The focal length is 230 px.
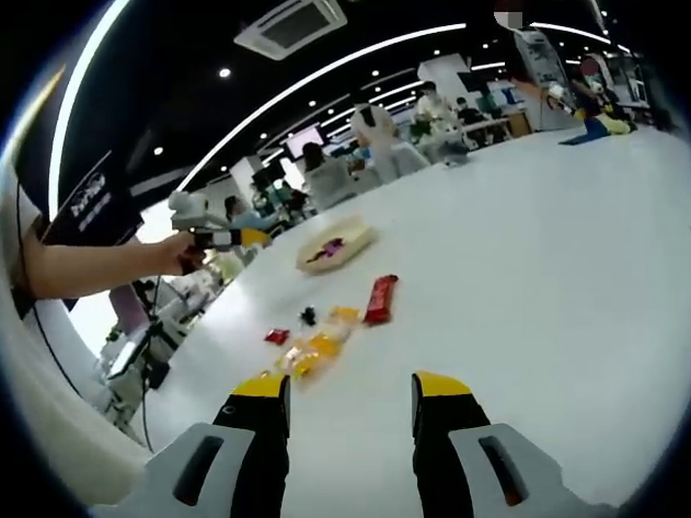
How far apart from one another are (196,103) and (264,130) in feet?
8.57

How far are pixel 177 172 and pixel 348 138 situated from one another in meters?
4.13

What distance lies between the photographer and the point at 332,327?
0.28m

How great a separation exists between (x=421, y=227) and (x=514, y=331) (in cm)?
31.5

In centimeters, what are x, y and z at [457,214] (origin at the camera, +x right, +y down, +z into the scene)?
(22.1, -9.1, 41.7)

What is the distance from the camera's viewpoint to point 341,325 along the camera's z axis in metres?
0.28

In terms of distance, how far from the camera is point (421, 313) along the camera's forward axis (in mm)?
246

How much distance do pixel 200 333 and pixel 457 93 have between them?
18.691 feet

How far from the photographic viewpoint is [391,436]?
0.454 ft

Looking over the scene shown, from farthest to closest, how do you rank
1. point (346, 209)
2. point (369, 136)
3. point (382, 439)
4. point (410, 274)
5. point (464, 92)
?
point (464, 92) → point (369, 136) → point (346, 209) → point (410, 274) → point (382, 439)

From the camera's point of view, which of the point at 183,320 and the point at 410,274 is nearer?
the point at 410,274

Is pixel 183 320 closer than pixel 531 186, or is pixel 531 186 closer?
pixel 531 186

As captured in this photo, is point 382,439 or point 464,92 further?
point 464,92

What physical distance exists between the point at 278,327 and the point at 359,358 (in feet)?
0.64

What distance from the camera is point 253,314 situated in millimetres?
481

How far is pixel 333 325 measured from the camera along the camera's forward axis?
281mm

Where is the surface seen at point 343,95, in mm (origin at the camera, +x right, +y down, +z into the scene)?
(-78, -4051, 4708)

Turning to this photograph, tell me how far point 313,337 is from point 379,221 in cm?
39.9

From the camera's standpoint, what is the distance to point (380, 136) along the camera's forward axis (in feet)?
6.32

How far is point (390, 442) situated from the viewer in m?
0.13

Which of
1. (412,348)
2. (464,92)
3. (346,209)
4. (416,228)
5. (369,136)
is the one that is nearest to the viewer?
(412,348)

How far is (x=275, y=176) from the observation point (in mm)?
3744

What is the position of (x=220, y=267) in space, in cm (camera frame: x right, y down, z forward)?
(-227.9, 14.4, 379.7)
